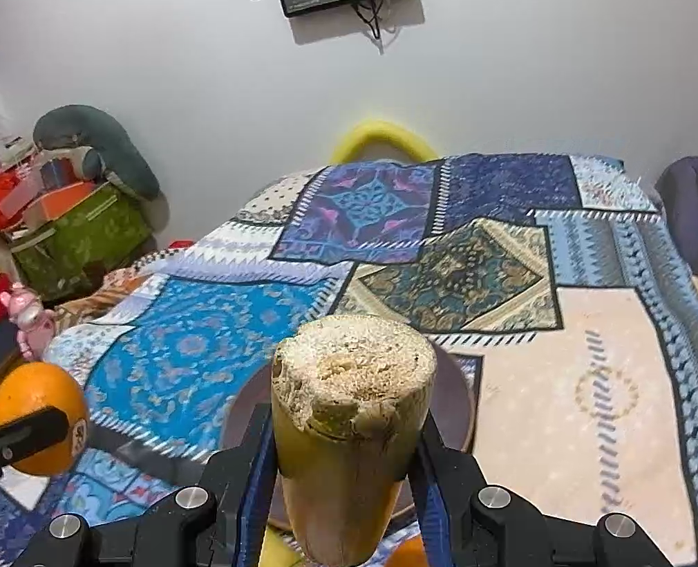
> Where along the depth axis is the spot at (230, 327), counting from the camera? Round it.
18 in.
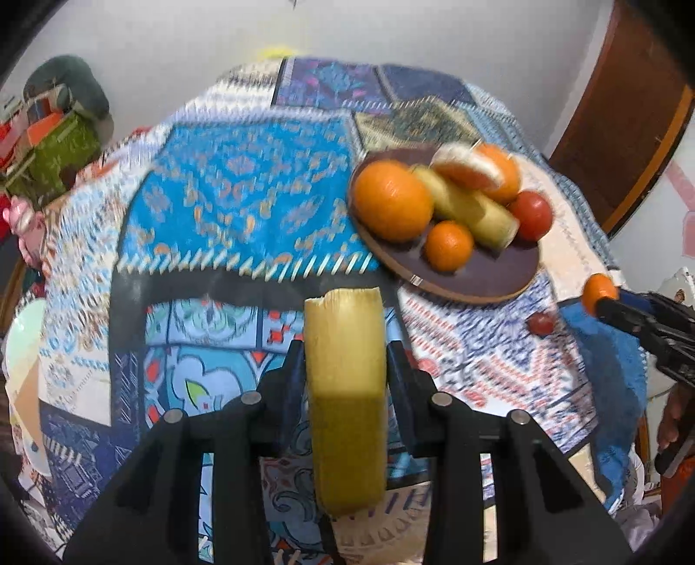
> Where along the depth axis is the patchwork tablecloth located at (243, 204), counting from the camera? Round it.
8 in.
